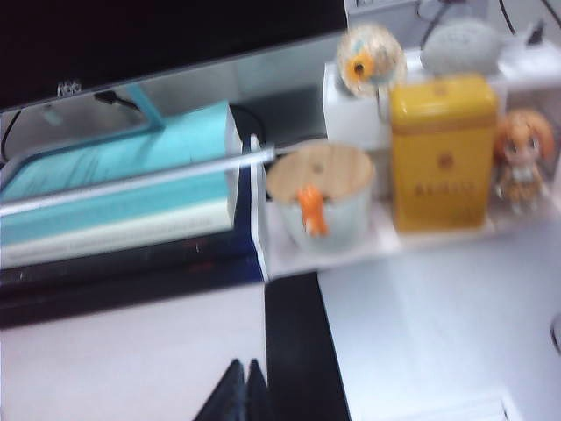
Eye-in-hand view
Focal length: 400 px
**Do you think the lidded white mug near (x=320, y=207) or the spot at (x=354, y=33) is closer to the camera?**
the lidded white mug near (x=320, y=207)

**What's the depth to the spot at (x=531, y=262) (centimetres)?**
approximately 33 cm

**Which lies at a shorter distance from the camera: the spot at (x=237, y=368) or the spot at (x=310, y=313)?**
the spot at (x=237, y=368)

**The lidded white mug near (x=320, y=207) to the spot at (x=310, y=313), how far (centimetres)?**
approximately 9 cm

